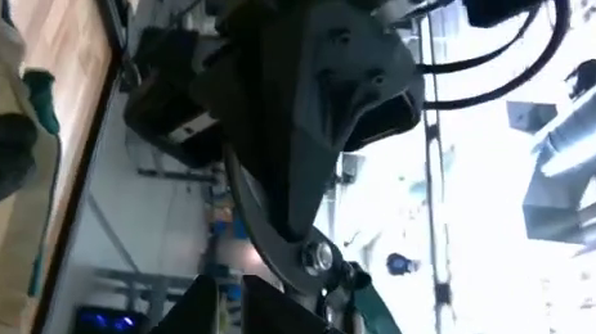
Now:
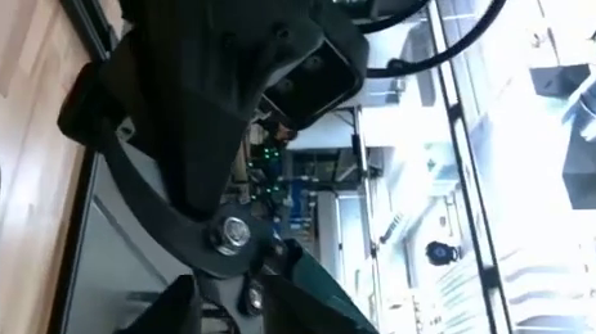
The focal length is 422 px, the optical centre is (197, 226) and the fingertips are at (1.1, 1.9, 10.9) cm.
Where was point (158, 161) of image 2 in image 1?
[263, 184]
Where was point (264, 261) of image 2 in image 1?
[339, 284]
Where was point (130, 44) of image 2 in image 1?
[234, 65]
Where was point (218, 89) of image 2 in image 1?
[317, 124]
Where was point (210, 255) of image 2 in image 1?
[299, 273]
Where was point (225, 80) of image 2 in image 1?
[323, 116]
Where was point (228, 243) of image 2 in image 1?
[317, 265]
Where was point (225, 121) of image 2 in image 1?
[319, 152]
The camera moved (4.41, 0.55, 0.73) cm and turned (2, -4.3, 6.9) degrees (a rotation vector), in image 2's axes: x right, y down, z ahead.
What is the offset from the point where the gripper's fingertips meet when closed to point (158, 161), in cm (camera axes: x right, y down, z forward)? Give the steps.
Match in image 1: (263, 184)
Lens distortion: small
Corrected for the turn = (263, 184) rotated by (-2, 4.3, -6.9) degrees = (291, 189)
Parallax in x = 291 - 158 = 133 px
Pixels from centre = 291 - 197 = 94 px
Depth = (focal length × move right - pixels from centre × move ahead) / parallax = (422 × 4.41 - 94 × 0.73) / 133 = (1861.02 - 68.62) / 133 = 1792.4 / 133 = 13.5 cm
Right of the camera = (x - centre x) × depth / focal length = (158 - 197) × 13.5 / 422 = -1.2 cm
Down from the camera = (y - centre y) × depth / focal length = (161 - 226) × 13.5 / 422 = -2.1 cm
From the fingertips = (right, down, depth) - fingertips = (-1.2, -2.1, 13.5) - (1.1, 1.9, 10.9) = (-2.3, -4.0, 2.6) cm
Would closing now pinch that exact spot? no
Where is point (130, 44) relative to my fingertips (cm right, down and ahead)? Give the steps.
Match in image 1: (234, 65)
Lens distortion: small
Corrected for the turn = (234, 65) rotated by (-2, 4.3, -6.9) degrees = (247, 75)
Parallax in x = 247 - 130 = 117 px
Pixels from centre = 247 - 197 = 50 px
Depth = (focal length × move right - pixels from centre × move ahead) / parallax = (422 × 4.41 - 50 × 0.73) / 117 = (1861.02 - 36.5) / 117 = 1824.52 / 117 = 15.6 cm
Right of the camera = (x - centre x) × depth / focal length = (130 - 197) × 15.6 / 422 = -2.5 cm
Down from the camera = (y - centre y) × depth / focal length = (44 - 226) × 15.6 / 422 = -6.7 cm
From the fingertips = (right, down, depth) - fingertips = (-2.5, -6.7, 15.6) - (1.1, 1.9, 10.9) = (-3.6, -8.6, 4.7) cm
Would closing now pinch that exact spot? no
